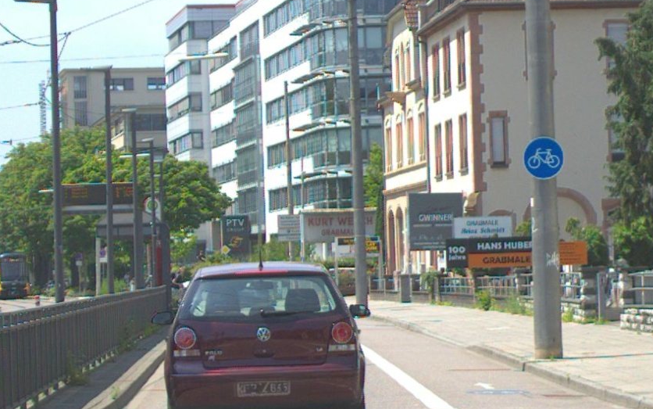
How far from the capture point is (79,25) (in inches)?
1280

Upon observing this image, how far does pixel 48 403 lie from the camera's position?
81.2 ft

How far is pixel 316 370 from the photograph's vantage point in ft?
67.7

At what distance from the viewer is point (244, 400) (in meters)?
20.6

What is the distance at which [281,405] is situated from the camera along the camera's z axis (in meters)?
20.7

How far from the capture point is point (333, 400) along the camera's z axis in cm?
2060
